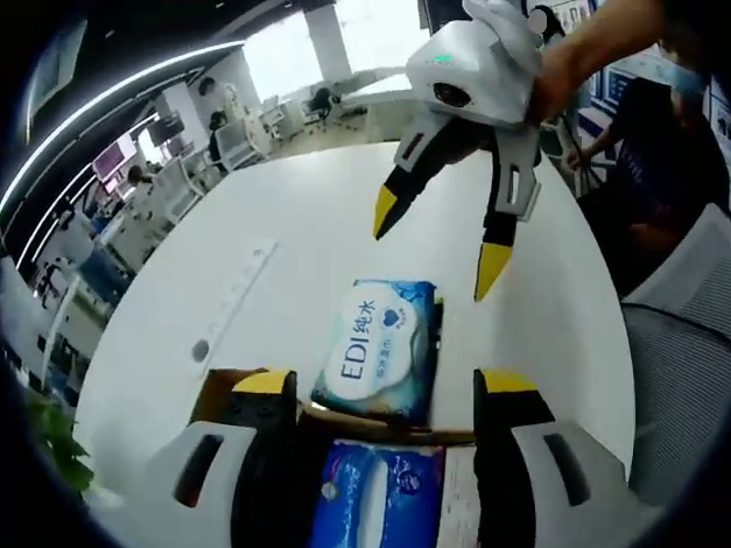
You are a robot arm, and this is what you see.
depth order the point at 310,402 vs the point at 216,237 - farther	the point at 216,237
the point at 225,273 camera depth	43 cm
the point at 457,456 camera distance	13 cm
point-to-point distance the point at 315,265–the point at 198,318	24 cm
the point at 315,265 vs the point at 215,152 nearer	the point at 315,265
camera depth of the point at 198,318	36 cm
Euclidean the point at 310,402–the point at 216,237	49 cm
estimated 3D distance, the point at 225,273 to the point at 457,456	46 cm
